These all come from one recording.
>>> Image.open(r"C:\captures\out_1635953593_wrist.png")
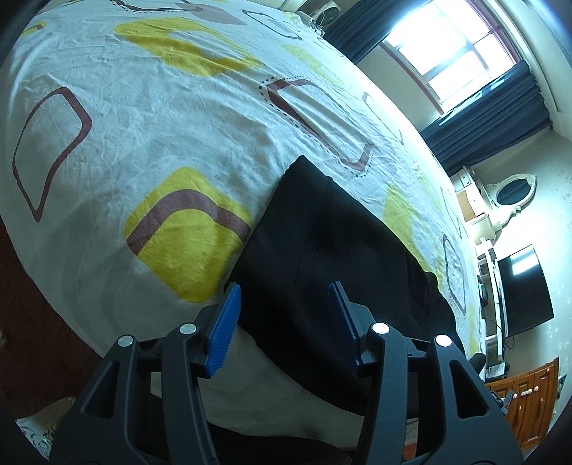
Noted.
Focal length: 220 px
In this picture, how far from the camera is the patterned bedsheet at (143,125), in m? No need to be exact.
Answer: 0.14 m
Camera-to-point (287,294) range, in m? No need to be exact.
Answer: 0.14 m
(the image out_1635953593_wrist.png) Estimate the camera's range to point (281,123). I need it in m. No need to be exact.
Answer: 0.25 m
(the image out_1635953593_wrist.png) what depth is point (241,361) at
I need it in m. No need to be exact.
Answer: 0.12 m
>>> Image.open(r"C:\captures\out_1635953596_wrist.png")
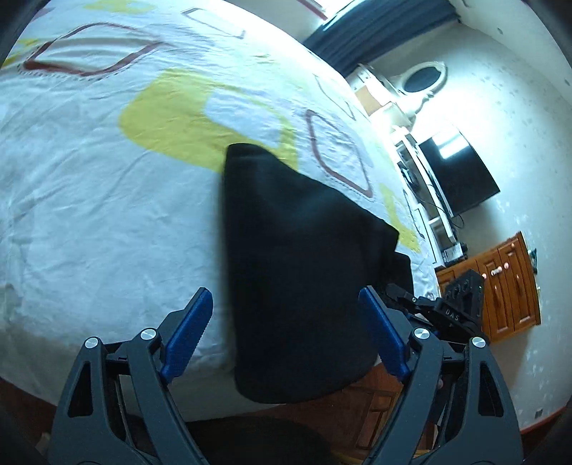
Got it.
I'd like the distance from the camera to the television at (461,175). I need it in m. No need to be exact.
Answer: 1.33 m
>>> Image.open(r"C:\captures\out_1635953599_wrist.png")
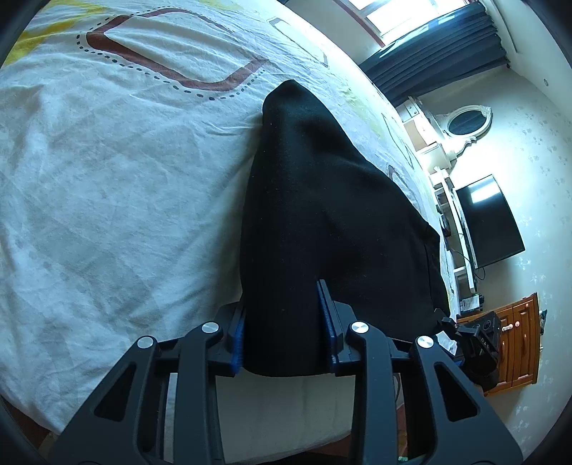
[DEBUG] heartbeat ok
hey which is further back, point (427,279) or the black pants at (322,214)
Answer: point (427,279)
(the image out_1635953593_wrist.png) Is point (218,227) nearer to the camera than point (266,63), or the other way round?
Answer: point (218,227)
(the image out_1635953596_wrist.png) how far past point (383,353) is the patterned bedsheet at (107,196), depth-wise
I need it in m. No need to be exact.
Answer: 0.05 m
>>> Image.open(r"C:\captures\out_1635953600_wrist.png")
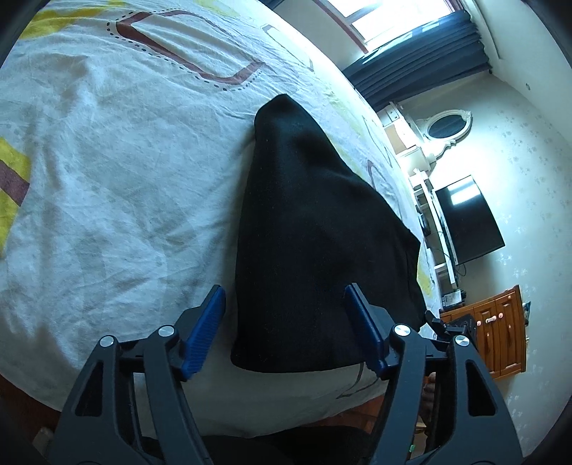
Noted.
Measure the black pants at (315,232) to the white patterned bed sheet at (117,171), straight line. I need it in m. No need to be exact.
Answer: 0.14 m
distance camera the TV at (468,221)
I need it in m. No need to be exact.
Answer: 1.43 m
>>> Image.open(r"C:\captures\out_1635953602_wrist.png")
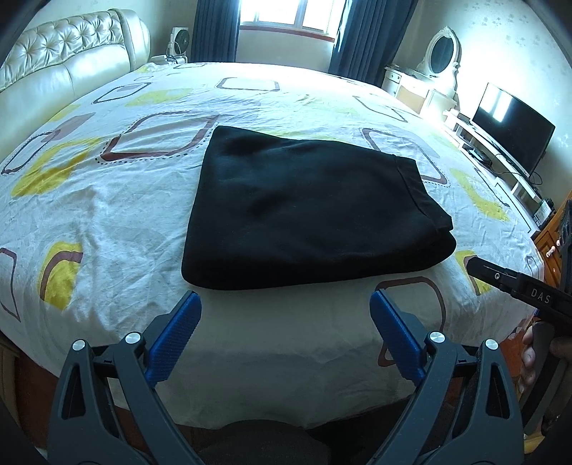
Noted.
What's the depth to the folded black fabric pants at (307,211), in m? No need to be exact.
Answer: 0.20 m
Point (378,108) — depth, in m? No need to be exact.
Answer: 0.75 m
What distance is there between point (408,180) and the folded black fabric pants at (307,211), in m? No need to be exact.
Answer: 0.17 m
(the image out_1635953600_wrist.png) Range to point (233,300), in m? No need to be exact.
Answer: 0.13 m
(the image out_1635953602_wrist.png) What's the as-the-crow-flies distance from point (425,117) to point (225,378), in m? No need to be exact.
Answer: 2.51 m
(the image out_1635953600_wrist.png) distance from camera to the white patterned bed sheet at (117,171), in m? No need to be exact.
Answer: 0.10 m
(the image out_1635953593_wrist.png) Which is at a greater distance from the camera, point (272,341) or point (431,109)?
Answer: point (431,109)
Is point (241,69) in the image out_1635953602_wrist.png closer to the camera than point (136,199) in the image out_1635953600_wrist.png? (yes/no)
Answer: no
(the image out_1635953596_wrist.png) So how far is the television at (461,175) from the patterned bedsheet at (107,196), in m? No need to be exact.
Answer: 2.02 m
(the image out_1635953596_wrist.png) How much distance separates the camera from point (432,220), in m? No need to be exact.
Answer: 1.40 m
